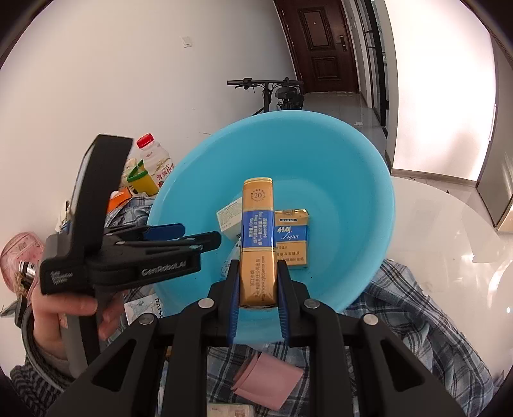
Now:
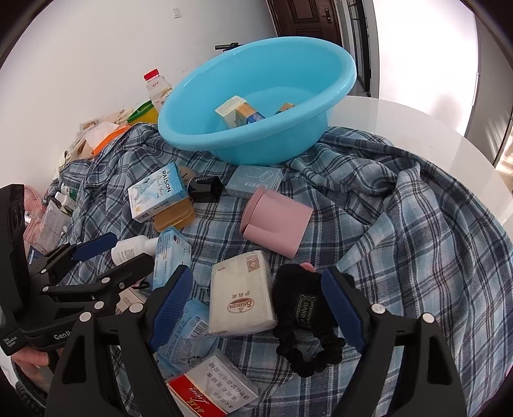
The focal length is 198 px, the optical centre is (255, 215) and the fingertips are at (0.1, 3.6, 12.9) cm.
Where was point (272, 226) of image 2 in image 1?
[261, 389]
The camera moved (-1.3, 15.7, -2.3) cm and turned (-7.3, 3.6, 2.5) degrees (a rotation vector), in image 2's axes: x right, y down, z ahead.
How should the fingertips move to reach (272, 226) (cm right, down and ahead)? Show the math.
In image 1: (261, 389)
Lens distortion: too large to triangulate
Depth ≈ 19.7 cm
Right of the camera = (x - centre x) × depth / focal length = (272 - 255) × 19.7 / 198 = 1.7 cm
Down from the camera = (y - centre y) × depth / focal length = (226 - 215) × 19.7 / 198 = 1.1 cm
From the fingertips = (right, down, depth) - fingertips = (1.7, 1.1, 19.7) - (0.1, 3.6, 12.9) = (1.6, -2.5, 6.8) cm
Between the fingers? no
